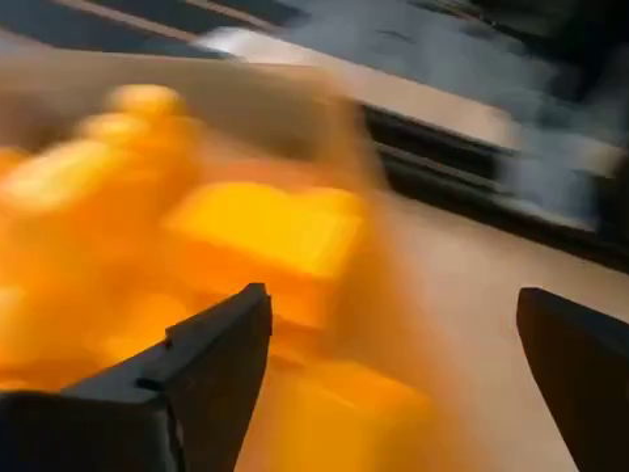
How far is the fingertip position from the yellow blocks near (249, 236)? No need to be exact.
8 cm
